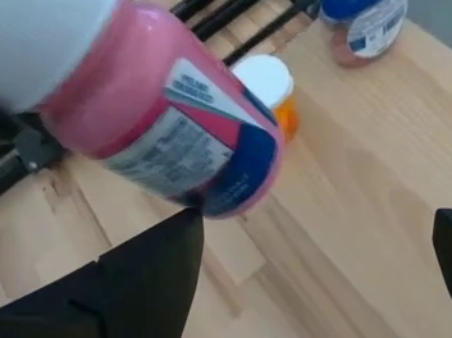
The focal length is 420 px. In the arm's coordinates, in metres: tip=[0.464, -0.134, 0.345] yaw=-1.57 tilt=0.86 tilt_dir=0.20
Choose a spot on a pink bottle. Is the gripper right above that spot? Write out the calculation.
Pink bottle: at (153, 112)
Going straight down, the gripper lands at: (364, 312)
Offset right in the picture ≈ -0.026 m
Offset up in the picture ≈ 0.010 m
Picture right, in the arm's axes = (cos(yaw), sin(yaw)) = (cos(-1.57), sin(-1.57)) = (0.001, -1.000)
Picture up, in the arm's axes = (-sin(yaw), cos(yaw)) = (1.000, 0.001)
Move = offset right × picture right + offset up × picture up = -0.026 × (0.001, -1.000) + 0.010 × (1.000, 0.001) = (0.010, 0.026) m
New position = tip + move = (0.464, -0.134) + (0.010, 0.026) = (0.474, -0.108) m
Distance to move = √(0.010² + 0.026²) = 0.028 m
Lined up (within 0.02 m)? 0.028 ≥ 0.02, so no
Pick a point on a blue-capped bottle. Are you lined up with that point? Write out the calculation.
Blue-capped bottle: at (364, 1)
Going straight down, the gripper lands at: (364, 312)
Offset right in the picture ≈ 0.021 m
Offset up in the picture ≈ 0.197 m
Picture right, in the arm's axes = (cos(yaw), sin(yaw)) = (cos(-1.57), sin(-1.57)) = (0.001, -1.000)
Picture up, in the arm's axes = (-sin(yaw), cos(yaw)) = (1.000, 0.001)
Move = offset right × picture right + offset up × picture up = 0.021 × (0.001, -1.000) + 0.197 × (1.000, 0.001) = (0.197, -0.021) m
New position = tip + move = (0.464, -0.134) + (0.197, -0.021) = (0.661, -0.155) m
Distance to move = √(0.197² + (-0.021)²) = 0.198 m
Lined up (within 0.02 m)? 0.198 ≥ 0.02, so no
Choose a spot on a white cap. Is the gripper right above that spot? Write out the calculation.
White cap: at (268, 88)
Going straight down, the gripper lands at: (364, 312)
Offset right in the picture ≈ -0.050 m
Offset up in the picture ≈ 0.139 m
Picture right, in the arm's axes = (cos(yaw), sin(yaw)) = (cos(-1.57), sin(-1.57)) = (0.001, -1.000)
Picture up, in the arm's axes = (-sin(yaw), cos(yaw)) = (1.000, 0.001)
Move = offset right × picture right + offset up × picture up = -0.050 × (0.001, -1.000) + 0.139 × (1.000, 0.001) = (0.139, 0.050) m
New position = tip + move = (0.464, -0.134) + (0.139, 0.050) = (0.603, -0.084) m
Distance to move = √(0.139² + 0.050²) = 0.148 m
Lined up (within 0.02 m)? 0.148 ≥ 0.02, so no
